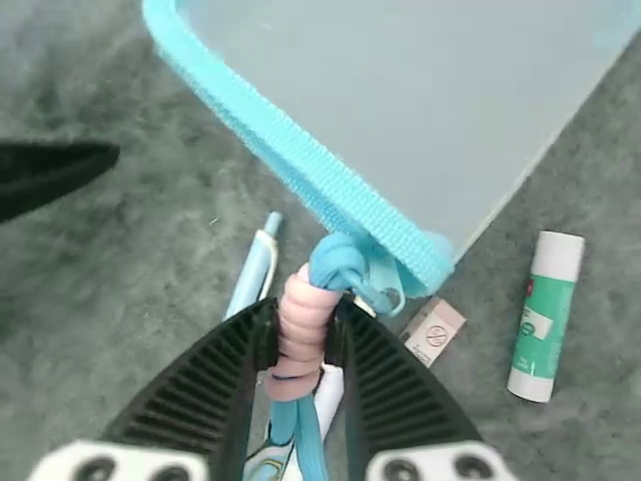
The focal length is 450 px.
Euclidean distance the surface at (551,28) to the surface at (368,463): 23.7 cm
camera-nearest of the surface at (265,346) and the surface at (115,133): the surface at (265,346)
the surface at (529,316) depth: 22.6 cm
